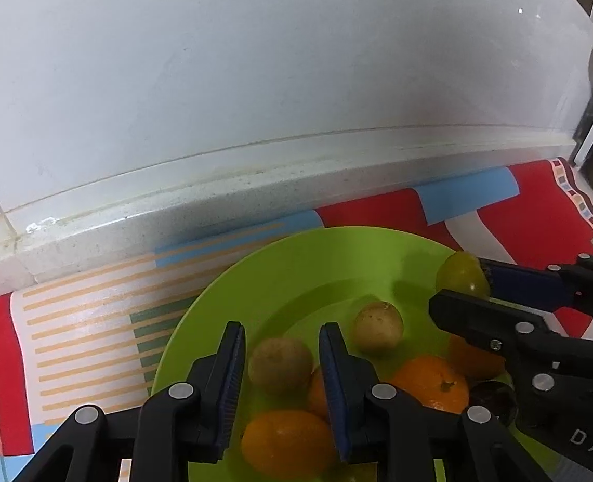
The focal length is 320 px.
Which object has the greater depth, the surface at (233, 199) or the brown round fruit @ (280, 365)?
surface at (233, 199)
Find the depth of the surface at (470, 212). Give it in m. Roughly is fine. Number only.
0.25
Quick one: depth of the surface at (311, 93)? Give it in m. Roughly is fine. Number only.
0.17
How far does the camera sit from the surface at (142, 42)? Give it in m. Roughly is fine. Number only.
0.11
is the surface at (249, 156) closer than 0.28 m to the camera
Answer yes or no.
yes
